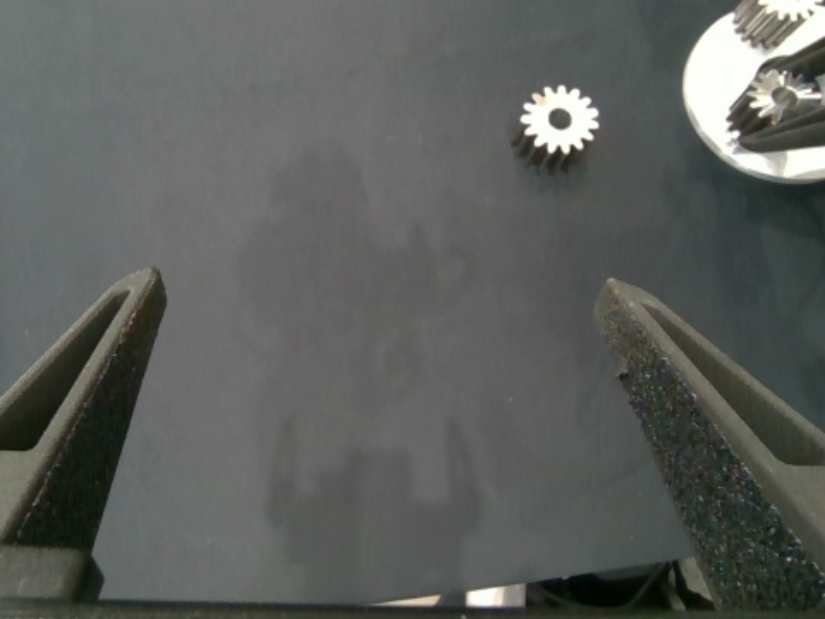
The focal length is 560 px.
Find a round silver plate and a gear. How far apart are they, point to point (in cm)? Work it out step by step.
Round silver plate: at (722, 62), depth: about 39.8 cm
Gear: at (559, 121), depth: about 38.1 cm
Difference across the image: about 13.5 cm
Depth difference = 39.8 - 38.1 = 1.7 cm
Distance = sqrt(difference across the image^2 + depth difference^2) = sqrt(13.5^2 + 1.7^2) = 13.6 cm
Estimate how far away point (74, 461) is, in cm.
8.0
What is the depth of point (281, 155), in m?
0.412
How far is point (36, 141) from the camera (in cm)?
42.4
